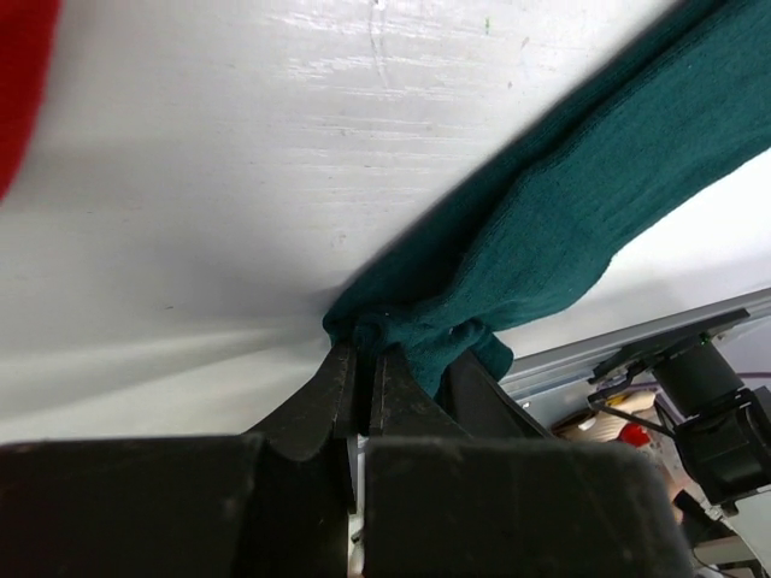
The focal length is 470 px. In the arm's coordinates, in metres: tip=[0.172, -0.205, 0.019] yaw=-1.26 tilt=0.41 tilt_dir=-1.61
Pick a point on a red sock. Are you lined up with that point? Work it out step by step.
Red sock: at (28, 21)
Going straight down, the gripper lands at: (356, 315)
Error right in the image: about -0.033 m
Error up in the image: about 0.110 m
Image right, in the arm's axes = (cos(yaw), sin(yaw)) = (cos(-1.26), sin(-1.26)) = (0.306, -0.952)
Image up, in the arm's axes = (-sin(yaw), cos(yaw)) = (0.952, 0.306)
Move = error right * image right + error up * image up = -0.033 * (0.306, -0.952) + 0.110 * (0.952, 0.306) = (0.095, 0.065) m
Goal = tip + move = (0.172, -0.205) + (0.095, 0.065) = (0.267, -0.140) m
Length of the move = sqrt(0.095^2 + 0.065^2) = 0.115 m
Lined up (within 0.02 m)? 0.115 >= 0.02, so no
